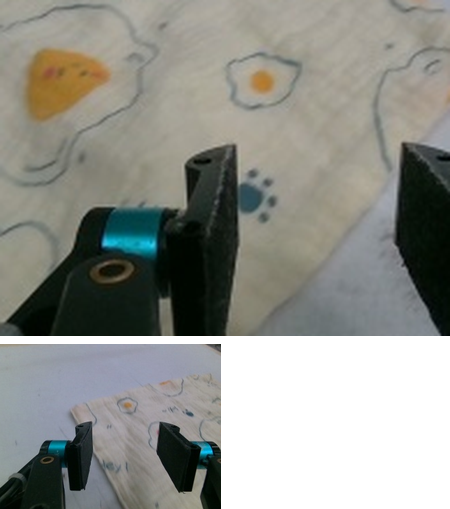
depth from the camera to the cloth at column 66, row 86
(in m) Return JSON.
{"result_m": 0.194}
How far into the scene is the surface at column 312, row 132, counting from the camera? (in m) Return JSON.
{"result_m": 0.174}
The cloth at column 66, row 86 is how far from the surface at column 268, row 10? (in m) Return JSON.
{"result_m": 0.089}
